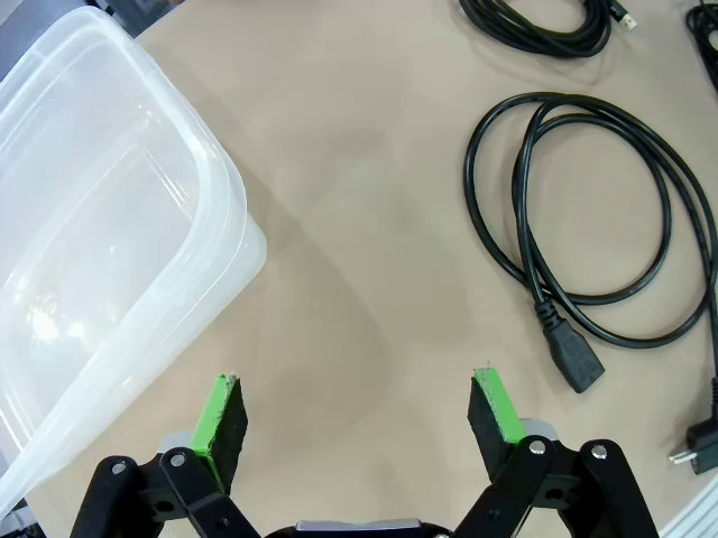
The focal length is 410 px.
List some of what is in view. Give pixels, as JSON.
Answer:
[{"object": "loose power cord", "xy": [583, 213]}, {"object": "clear plastic container", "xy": [113, 224]}]

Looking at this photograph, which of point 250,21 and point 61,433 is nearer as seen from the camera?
point 61,433

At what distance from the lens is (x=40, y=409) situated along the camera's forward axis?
0.258 m

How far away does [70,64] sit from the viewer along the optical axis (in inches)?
7.44

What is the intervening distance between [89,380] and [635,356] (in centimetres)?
30.9

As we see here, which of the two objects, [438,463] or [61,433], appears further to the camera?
[438,463]

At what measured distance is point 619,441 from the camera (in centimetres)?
21.5

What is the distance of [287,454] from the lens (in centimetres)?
24.0

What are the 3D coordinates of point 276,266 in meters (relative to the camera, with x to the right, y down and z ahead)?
(-0.051, -0.007, 0.254)

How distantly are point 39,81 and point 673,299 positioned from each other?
0.450 meters

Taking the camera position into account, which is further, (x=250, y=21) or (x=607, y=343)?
(x=250, y=21)

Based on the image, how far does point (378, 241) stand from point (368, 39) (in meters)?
0.155

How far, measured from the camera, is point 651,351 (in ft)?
0.719

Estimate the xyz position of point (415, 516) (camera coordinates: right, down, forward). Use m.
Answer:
(0.037, 0.152, 0.227)

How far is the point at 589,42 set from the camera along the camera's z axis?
0.763 feet

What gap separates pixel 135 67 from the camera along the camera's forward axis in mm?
151

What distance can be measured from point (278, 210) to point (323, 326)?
80mm

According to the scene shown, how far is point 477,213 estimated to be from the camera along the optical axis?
9.38 inches
